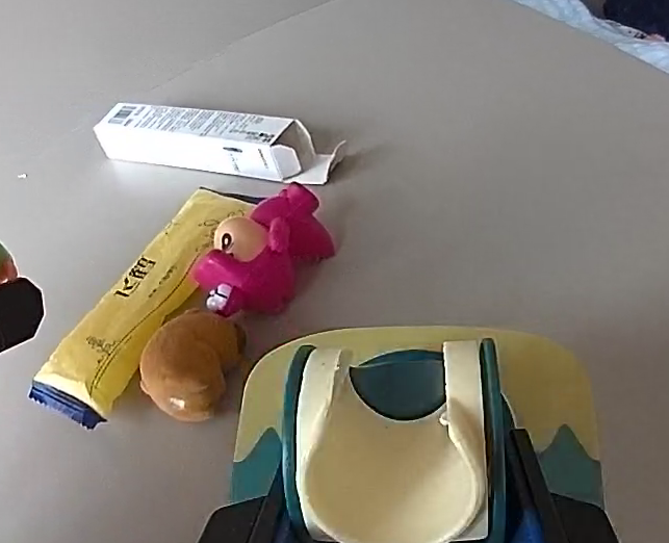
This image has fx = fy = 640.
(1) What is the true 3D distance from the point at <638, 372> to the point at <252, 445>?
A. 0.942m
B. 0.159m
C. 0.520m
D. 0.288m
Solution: B.
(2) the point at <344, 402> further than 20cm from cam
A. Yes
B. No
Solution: B.
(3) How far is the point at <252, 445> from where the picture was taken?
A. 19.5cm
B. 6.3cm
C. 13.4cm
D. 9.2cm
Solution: C.
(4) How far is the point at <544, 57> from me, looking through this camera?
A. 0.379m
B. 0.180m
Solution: A.
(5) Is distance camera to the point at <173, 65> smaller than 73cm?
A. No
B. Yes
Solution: B.
